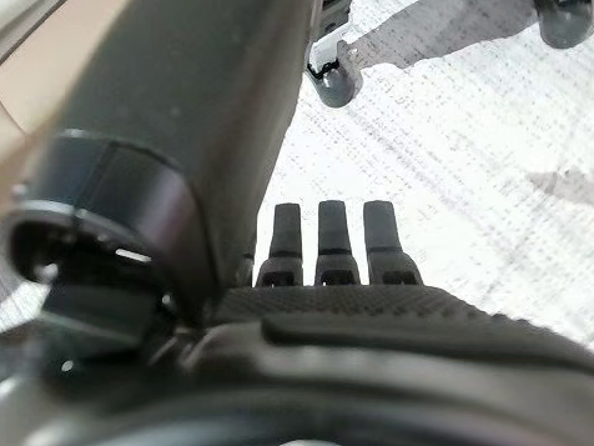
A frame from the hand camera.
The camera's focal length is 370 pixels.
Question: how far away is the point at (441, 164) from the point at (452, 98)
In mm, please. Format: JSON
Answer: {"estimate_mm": 104}

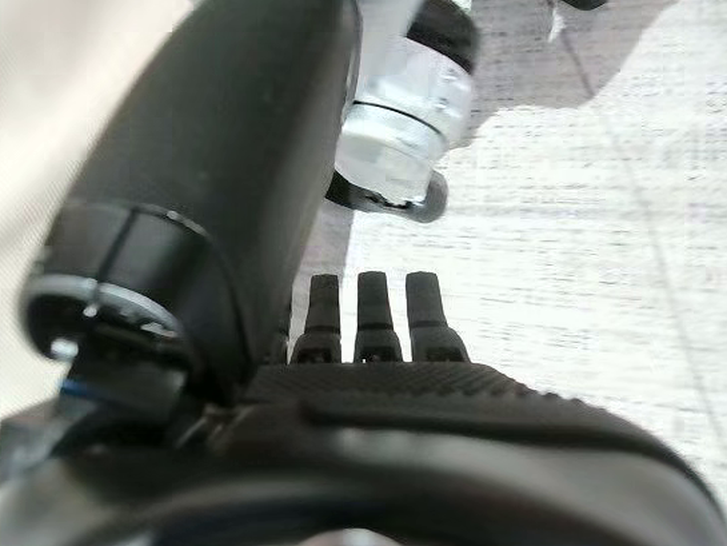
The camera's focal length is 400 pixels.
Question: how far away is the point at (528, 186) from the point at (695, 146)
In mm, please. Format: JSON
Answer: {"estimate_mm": 189}

